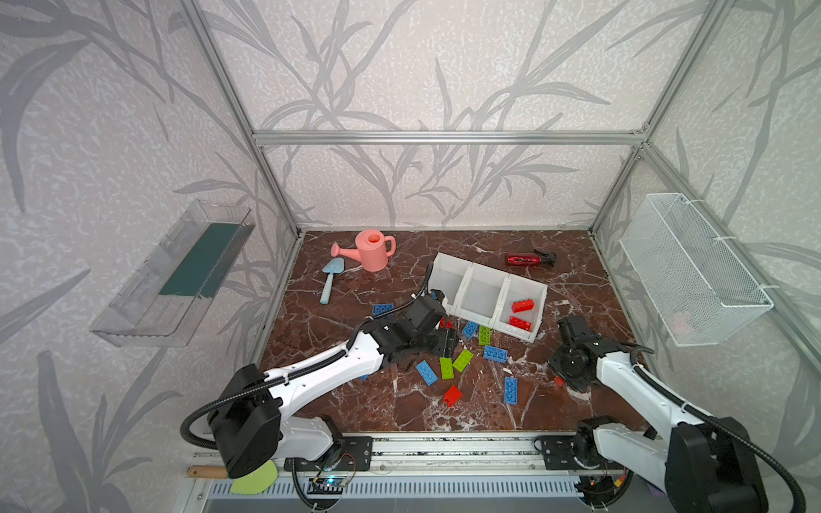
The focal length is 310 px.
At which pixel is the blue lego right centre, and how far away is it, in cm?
(491, 353), 89.7 cm
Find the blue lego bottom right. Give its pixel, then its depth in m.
(511, 383), 0.840 m
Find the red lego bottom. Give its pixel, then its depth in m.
(453, 394), 0.816 m
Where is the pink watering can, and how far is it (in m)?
(373, 249), 1.026 m
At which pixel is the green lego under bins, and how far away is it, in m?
(484, 332), 0.935 m
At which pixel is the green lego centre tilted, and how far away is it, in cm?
(462, 360), 89.3 cm
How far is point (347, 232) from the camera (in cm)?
123.3
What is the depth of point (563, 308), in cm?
101.3
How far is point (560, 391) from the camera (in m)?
0.849
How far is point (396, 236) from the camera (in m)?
1.216
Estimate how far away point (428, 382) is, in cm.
85.2
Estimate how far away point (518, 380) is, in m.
0.846
